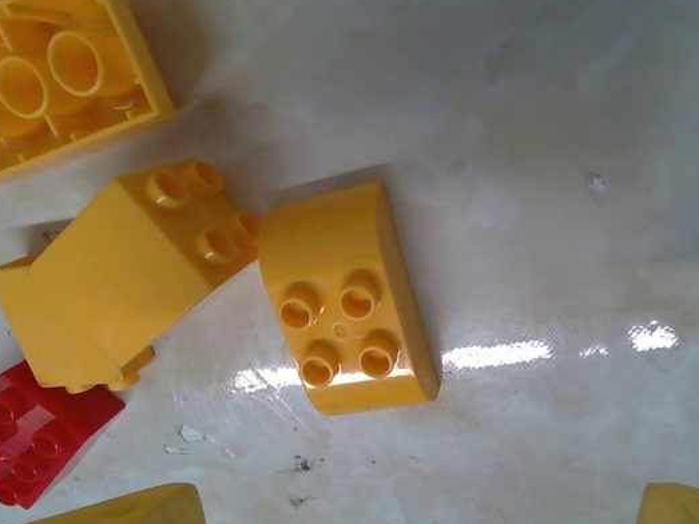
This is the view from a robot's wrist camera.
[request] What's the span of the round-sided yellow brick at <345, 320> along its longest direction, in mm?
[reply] approx. 57 mm
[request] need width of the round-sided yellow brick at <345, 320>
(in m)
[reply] approx. 0.034 m
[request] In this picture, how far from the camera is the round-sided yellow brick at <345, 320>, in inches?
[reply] approx. 5.0 in
